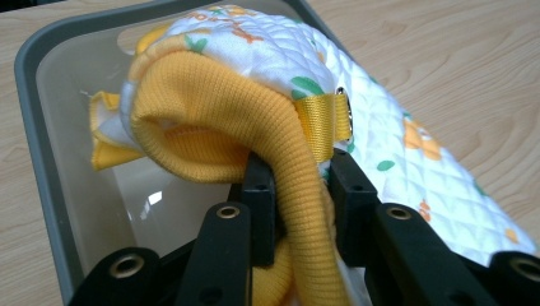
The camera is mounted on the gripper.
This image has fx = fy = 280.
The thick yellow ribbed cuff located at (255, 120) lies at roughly 8.4 cm from the camera.
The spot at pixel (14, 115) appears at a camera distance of 22.8 cm.
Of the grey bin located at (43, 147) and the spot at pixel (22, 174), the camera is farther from the spot at pixel (22, 174).
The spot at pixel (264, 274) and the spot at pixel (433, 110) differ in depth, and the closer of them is the spot at pixel (264, 274).
